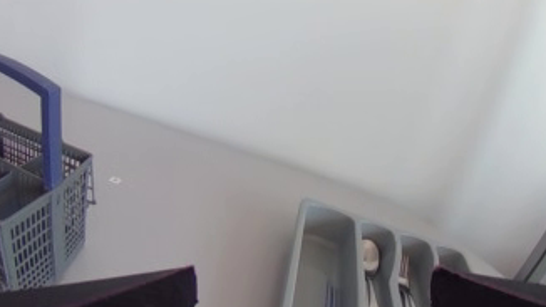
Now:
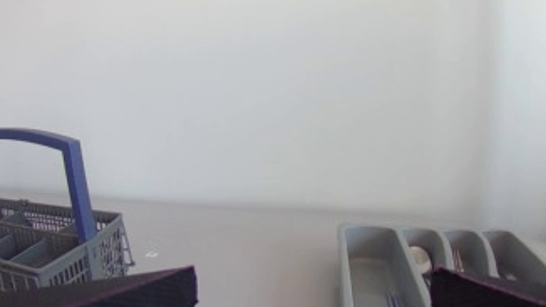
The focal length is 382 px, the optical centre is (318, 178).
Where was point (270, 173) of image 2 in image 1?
[252, 117]
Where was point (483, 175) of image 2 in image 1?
[457, 179]
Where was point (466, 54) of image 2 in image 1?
[481, 60]
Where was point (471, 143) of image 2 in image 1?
[456, 146]
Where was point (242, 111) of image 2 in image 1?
[240, 48]
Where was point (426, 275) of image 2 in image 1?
[369, 274]
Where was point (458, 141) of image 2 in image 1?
[444, 140]
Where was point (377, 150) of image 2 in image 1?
[363, 124]
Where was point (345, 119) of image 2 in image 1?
[341, 86]
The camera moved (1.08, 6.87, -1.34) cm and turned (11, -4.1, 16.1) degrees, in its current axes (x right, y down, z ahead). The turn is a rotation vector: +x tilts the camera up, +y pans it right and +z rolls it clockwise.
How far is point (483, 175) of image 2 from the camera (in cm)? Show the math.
Match in image 1: (457, 179)
Lens distortion: too large to triangulate
Depth by eye ≈ 82.0 cm
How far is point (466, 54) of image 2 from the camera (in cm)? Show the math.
Match in image 1: (481, 60)
Lens distortion: too large to triangulate
Depth by eye ≈ 75.8 cm
